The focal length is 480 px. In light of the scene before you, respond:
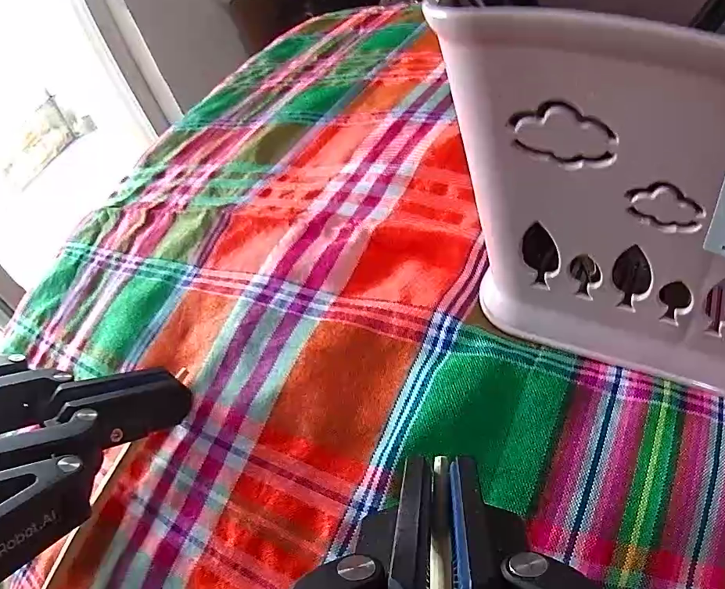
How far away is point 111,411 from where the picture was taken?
0.480 ft

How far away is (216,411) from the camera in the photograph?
17.5 centimetres

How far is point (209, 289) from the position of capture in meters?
0.222

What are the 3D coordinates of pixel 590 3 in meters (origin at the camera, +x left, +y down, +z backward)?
(-0.058, -0.083, -0.104)

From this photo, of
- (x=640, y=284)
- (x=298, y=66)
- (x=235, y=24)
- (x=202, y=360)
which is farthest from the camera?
(x=235, y=24)

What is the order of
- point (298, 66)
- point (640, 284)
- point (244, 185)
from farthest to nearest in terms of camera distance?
point (298, 66), point (244, 185), point (640, 284)

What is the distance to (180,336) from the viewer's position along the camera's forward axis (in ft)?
0.687

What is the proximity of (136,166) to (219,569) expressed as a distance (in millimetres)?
333

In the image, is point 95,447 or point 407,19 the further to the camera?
point 407,19

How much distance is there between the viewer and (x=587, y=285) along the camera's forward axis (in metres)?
0.134

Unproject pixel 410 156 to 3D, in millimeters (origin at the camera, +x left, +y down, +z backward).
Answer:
(-23, -71, -240)

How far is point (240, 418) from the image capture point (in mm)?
169

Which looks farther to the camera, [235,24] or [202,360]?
[235,24]

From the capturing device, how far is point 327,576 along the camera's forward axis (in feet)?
0.236

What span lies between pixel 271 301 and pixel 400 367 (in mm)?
67

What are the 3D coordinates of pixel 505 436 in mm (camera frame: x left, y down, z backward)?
(-42, 42, -135)

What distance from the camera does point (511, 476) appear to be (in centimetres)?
12.7

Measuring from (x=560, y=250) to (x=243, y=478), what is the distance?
0.126 meters

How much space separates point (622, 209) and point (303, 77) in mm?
332

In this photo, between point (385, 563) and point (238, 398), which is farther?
point (238, 398)

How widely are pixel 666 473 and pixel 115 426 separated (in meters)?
0.177

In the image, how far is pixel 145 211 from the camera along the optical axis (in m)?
0.293

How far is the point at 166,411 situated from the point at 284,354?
0.167 ft
